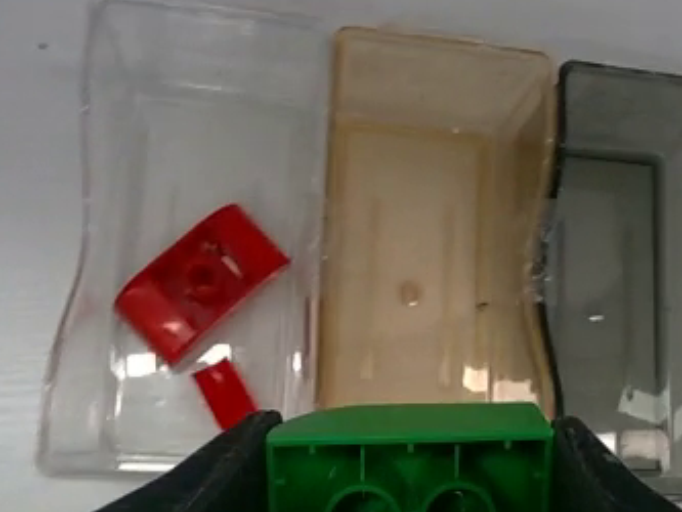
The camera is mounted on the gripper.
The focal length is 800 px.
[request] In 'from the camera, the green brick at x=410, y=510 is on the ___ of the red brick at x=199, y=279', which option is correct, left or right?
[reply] Right.
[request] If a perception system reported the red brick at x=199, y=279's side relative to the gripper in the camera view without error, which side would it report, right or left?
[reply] Left.
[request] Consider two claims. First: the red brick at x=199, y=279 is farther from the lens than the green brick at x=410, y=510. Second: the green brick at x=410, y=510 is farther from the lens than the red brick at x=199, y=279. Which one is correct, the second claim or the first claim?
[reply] The first claim.
